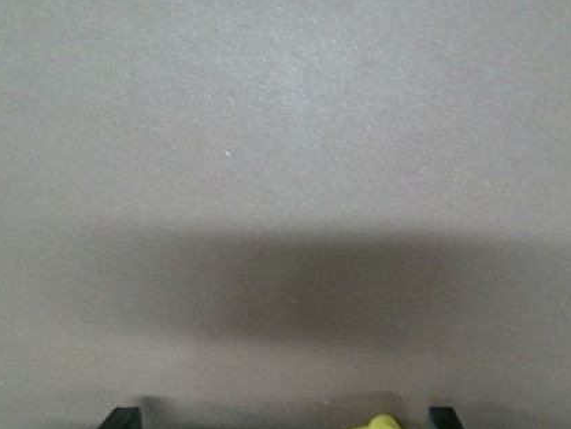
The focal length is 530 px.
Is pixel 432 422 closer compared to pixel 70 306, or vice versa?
pixel 432 422

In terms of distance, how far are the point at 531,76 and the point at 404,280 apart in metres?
0.067

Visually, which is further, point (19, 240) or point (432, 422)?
point (19, 240)

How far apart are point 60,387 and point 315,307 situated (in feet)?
0.263

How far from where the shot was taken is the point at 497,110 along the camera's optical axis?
5.68 inches

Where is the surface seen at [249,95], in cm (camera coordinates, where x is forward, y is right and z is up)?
(15.0, -1.0, 3.3)

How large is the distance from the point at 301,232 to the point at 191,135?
4.2 cm

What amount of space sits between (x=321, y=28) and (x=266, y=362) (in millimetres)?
97

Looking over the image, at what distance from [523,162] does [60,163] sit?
0.132 metres

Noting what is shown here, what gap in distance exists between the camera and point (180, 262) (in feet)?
0.510

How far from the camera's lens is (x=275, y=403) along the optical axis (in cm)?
15.7

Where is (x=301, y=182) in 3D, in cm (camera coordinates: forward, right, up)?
(15.1, 0.5, 0.9)

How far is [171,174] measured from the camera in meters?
0.154

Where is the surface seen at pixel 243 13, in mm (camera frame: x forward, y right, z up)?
(148, -12, 56)

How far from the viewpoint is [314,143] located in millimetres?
149

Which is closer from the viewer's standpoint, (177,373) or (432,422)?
(432,422)

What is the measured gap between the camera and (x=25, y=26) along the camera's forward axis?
0.506 ft

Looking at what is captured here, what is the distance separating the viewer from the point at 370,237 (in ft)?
0.493

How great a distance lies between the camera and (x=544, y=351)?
0.148m

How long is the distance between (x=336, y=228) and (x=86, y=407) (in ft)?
0.303

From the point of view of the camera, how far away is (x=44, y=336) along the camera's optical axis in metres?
0.161
